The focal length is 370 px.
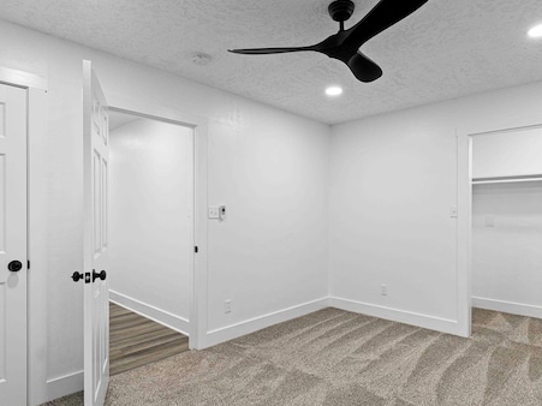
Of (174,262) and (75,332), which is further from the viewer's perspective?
(174,262)

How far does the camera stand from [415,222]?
4098 mm

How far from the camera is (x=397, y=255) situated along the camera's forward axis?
14.0 ft

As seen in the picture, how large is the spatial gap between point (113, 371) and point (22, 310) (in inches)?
37.2

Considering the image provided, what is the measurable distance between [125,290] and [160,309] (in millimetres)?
935

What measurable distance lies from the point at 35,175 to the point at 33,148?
18 cm

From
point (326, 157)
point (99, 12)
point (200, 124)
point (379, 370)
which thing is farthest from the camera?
point (326, 157)

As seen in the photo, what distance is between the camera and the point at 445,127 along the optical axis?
387 centimetres

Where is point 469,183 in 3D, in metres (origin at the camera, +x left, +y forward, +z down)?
(-1.99, 3.66, -0.19)

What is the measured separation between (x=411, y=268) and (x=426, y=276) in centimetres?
18

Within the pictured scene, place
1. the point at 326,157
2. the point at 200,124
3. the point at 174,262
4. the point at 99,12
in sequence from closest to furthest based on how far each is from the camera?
the point at 99,12, the point at 200,124, the point at 174,262, the point at 326,157

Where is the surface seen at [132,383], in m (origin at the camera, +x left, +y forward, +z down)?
(1.02, 2.73, 1.35)

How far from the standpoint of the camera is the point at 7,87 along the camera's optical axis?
2.40 m

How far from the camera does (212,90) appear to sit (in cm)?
361

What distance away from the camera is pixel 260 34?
100 inches

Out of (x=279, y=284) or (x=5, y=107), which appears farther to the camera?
(x=279, y=284)

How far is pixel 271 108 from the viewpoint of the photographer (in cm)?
418

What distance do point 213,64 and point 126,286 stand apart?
3.28 metres

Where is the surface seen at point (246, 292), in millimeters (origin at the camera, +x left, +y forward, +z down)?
(244, 3857, 944)

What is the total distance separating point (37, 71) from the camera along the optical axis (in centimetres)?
254

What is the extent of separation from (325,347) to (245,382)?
3.18ft

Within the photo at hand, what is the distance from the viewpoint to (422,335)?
3.68 metres

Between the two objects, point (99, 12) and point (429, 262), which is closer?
point (99, 12)
